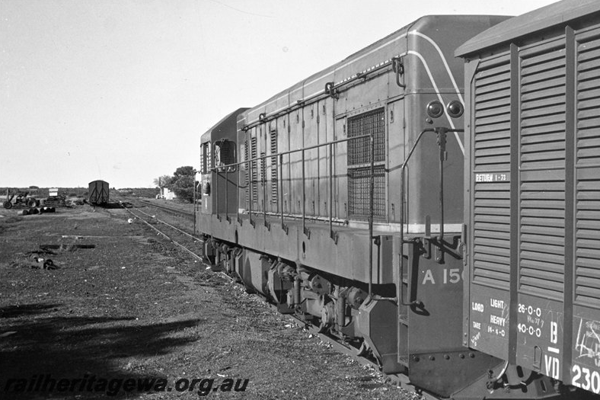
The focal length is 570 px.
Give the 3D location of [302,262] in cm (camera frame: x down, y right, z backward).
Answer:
(88, 4, -809)

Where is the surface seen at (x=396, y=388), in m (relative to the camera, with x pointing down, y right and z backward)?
(2.02, 1.03, -6.16)

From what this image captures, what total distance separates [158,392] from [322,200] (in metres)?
4.04

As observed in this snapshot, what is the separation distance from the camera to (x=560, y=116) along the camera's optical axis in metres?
4.22

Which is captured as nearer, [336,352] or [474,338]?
[474,338]

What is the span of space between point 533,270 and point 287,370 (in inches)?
132

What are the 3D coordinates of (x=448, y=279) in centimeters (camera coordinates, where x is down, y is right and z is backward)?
(78, 147, -567)

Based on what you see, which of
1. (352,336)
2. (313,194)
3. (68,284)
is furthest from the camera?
(68,284)

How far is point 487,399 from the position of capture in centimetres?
547

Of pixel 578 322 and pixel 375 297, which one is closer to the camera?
pixel 578 322

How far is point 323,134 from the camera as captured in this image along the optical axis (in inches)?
355

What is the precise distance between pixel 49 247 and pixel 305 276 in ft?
51.6

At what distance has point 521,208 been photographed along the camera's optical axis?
459 cm

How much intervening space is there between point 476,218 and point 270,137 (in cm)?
713

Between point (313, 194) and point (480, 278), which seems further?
point (313, 194)

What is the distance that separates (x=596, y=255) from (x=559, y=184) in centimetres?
60

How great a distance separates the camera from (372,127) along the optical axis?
24.0 feet

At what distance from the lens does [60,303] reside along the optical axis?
11.0 meters

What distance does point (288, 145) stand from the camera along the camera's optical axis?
34.9 feet

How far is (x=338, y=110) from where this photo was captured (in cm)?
841

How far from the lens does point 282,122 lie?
11.1 m

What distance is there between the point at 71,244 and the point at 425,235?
1902 cm

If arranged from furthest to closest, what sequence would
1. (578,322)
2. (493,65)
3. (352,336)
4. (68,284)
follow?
(68,284), (352,336), (493,65), (578,322)
